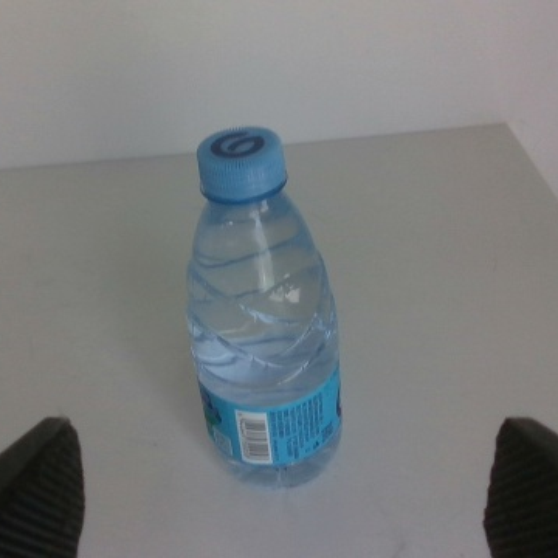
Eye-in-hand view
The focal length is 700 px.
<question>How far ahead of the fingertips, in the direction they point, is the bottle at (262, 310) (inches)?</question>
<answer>5.7 inches</answer>
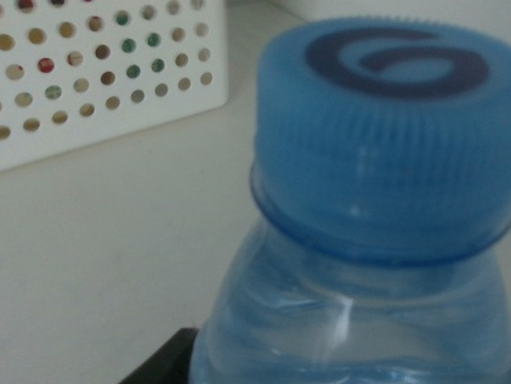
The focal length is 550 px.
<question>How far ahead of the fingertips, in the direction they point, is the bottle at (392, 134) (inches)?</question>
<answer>10.4 inches</answer>
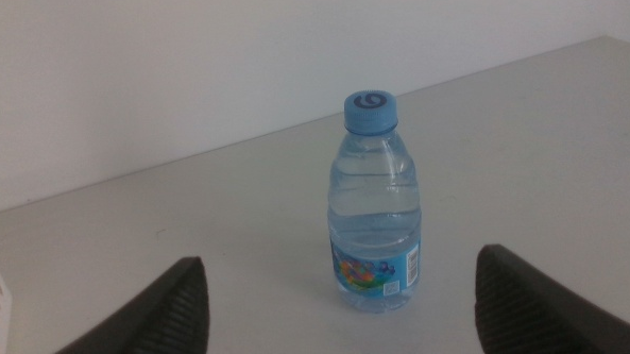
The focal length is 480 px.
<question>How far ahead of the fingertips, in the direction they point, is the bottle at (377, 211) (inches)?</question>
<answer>6.8 inches</answer>
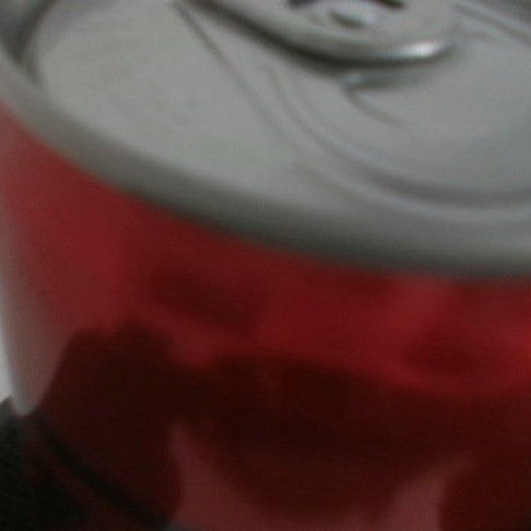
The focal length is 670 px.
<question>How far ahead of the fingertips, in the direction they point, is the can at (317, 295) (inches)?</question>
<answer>6.5 inches</answer>
